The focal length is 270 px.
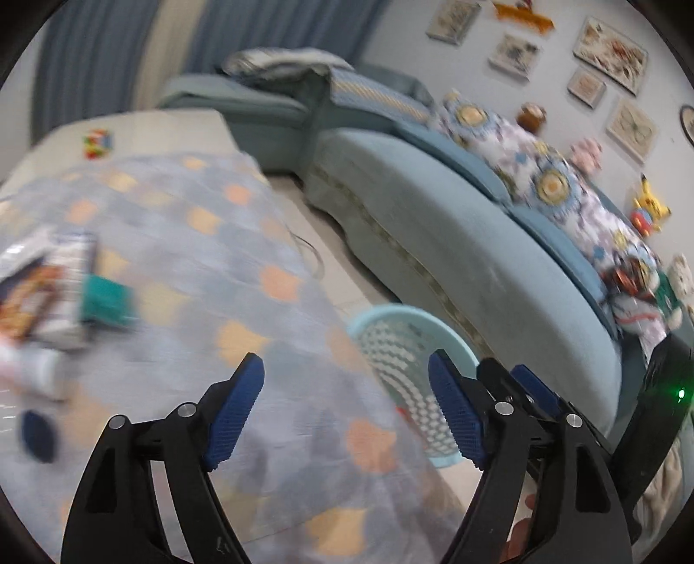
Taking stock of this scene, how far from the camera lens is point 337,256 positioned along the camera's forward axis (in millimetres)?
1041

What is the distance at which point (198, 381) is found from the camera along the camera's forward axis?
18.3 centimetres

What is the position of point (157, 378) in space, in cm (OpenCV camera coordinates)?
(-15.3, 7.4, 16.7)

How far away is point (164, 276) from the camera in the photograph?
23.5 cm

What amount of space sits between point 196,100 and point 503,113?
1615 mm

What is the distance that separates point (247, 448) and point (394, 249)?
790mm

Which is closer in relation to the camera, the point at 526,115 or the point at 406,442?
the point at 406,442

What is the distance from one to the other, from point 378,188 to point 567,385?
2.795 ft

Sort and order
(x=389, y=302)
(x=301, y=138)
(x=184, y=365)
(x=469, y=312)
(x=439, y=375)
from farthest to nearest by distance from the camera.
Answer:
(x=301, y=138) > (x=389, y=302) > (x=469, y=312) > (x=184, y=365) > (x=439, y=375)

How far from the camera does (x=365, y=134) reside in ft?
3.242

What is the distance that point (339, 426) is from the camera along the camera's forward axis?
0.203 m

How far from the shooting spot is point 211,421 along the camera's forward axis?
0.220 ft

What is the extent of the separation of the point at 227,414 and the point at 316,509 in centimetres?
14.1

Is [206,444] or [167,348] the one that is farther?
[167,348]

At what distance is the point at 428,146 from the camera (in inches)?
41.47

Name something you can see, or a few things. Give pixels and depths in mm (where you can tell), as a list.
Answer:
- packets (39, 291)
- teal box (106, 302)
- tablecloth (182, 269): 250 mm
- colour cube (98, 143)

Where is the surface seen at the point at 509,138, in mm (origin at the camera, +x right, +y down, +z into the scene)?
(774, -708, 955)

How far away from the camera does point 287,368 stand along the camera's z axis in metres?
0.224
